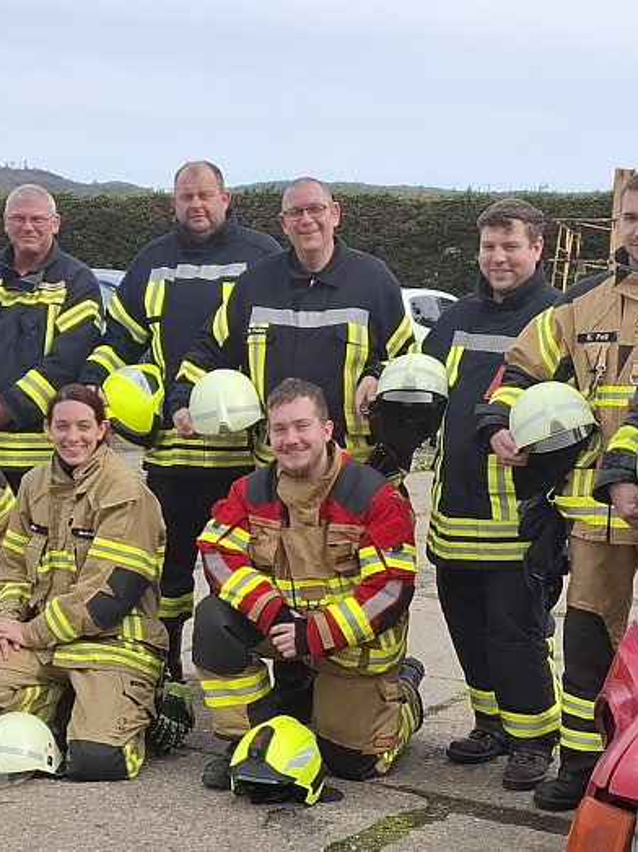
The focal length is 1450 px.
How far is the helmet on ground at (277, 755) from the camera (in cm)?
466.0
